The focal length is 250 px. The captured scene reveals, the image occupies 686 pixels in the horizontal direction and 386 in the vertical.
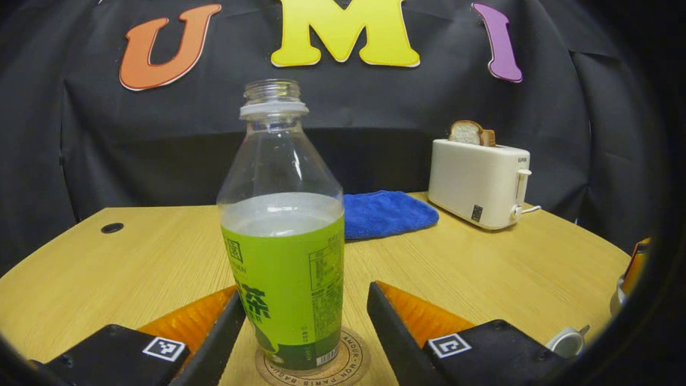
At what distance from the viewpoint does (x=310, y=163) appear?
97mm

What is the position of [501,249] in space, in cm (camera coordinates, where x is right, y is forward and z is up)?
(24.2, 29.7, -9.4)

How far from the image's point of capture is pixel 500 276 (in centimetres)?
23.5

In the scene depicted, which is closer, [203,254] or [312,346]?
[312,346]

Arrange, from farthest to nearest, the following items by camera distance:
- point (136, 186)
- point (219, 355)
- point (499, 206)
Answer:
point (136, 186)
point (499, 206)
point (219, 355)

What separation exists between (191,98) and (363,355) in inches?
22.66

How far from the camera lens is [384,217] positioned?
0.384 m

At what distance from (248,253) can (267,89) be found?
3.00 inches

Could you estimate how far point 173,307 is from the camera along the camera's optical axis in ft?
0.547

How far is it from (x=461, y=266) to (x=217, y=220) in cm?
40.4

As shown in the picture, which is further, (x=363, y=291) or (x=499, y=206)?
(x=499, y=206)

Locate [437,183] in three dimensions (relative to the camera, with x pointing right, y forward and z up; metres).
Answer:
(0.194, 0.469, 0.021)

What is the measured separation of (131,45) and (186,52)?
217 millimetres

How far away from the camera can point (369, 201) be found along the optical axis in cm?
44.6

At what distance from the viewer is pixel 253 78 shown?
16.95 inches

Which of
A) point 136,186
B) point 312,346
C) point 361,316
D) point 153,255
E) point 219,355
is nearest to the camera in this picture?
point 219,355

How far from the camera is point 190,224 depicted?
1.198 feet

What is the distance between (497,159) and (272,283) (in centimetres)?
37.7

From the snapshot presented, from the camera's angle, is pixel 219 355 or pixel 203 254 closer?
pixel 219 355

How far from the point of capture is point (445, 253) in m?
0.299

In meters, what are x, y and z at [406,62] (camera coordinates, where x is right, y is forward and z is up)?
(0.160, 0.468, 0.336)

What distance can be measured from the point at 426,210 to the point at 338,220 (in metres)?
0.343

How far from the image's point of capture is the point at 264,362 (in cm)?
12.4
